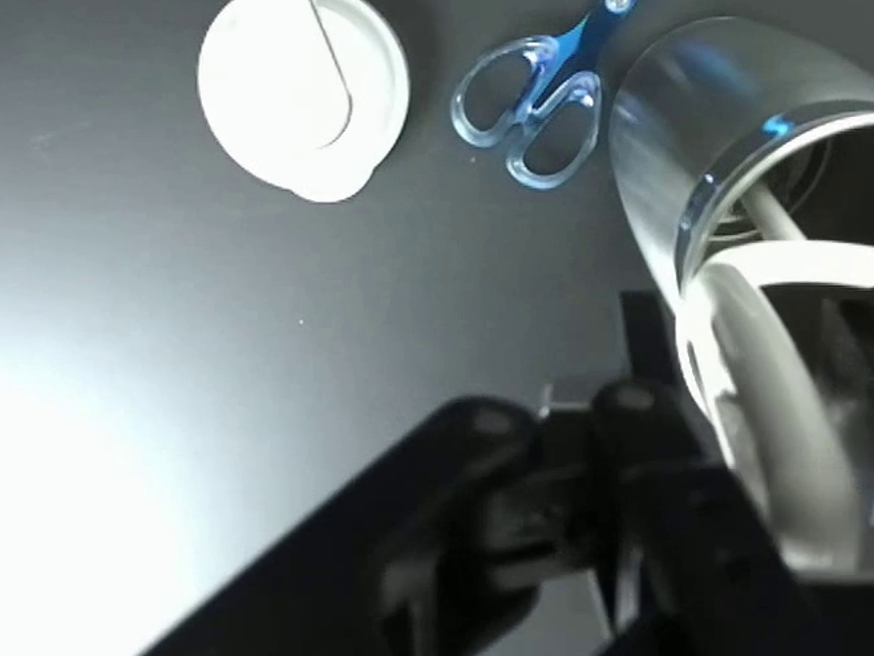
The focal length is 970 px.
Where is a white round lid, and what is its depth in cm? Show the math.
Pixel: (303, 61)
Edge pixels: (209, 30), (396, 137)
Apparent size = sqrt((396 - 209)^2 + (137 - 30)^2) = 215 px
True size ≈ 8.7 cm
Depth = focal length * true size / apparent size = 970 * 8.7 / 215 = 39.3 cm
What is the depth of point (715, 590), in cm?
8.4
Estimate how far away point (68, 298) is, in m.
0.448
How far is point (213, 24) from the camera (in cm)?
41.1
